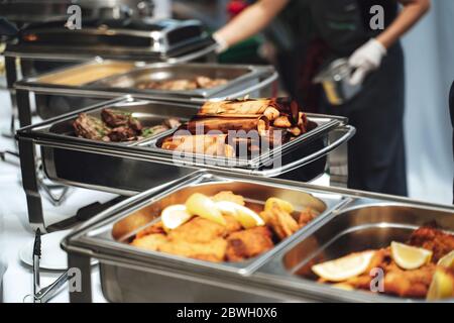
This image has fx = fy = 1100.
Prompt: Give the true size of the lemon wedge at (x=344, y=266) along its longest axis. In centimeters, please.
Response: 8 cm.

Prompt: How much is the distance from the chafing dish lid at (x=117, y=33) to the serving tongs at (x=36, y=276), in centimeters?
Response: 121 cm.

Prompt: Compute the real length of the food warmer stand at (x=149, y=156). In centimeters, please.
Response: 55 cm.

